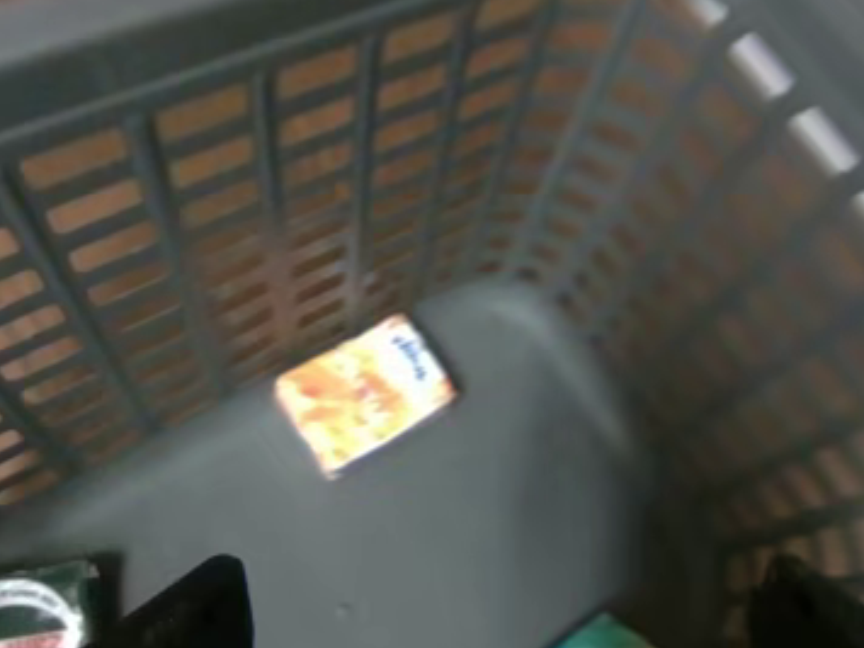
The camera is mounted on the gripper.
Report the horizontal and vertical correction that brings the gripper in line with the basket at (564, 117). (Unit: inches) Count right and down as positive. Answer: [+1.1, -0.1]
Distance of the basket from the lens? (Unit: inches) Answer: 13.1
